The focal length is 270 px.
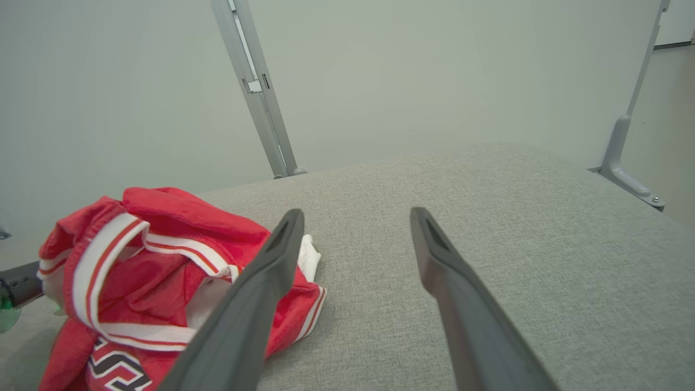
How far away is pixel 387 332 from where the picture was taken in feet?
0.633

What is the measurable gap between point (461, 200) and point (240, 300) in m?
0.290

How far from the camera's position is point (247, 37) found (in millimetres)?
605

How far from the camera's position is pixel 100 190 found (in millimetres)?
769

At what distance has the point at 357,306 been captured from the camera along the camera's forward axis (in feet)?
0.702

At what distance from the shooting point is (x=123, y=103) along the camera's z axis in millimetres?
652

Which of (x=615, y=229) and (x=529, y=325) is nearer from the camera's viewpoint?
(x=529, y=325)

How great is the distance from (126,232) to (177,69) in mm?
617

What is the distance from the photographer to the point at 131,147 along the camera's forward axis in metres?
0.712

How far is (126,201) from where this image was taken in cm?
19.2

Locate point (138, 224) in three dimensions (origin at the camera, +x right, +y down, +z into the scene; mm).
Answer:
(-135, 19, 170)

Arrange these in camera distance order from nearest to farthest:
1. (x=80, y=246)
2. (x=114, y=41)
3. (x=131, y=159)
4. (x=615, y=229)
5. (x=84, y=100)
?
(x=80, y=246) → (x=615, y=229) → (x=114, y=41) → (x=84, y=100) → (x=131, y=159)

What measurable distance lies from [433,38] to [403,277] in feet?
1.996

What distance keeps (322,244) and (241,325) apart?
0.714 ft

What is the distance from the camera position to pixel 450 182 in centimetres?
34.6

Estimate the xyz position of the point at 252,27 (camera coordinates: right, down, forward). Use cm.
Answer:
(-21.3, -38.3, 59.6)

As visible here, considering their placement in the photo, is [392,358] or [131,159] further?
[131,159]

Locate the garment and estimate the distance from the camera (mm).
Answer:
(163, 239), 196 mm
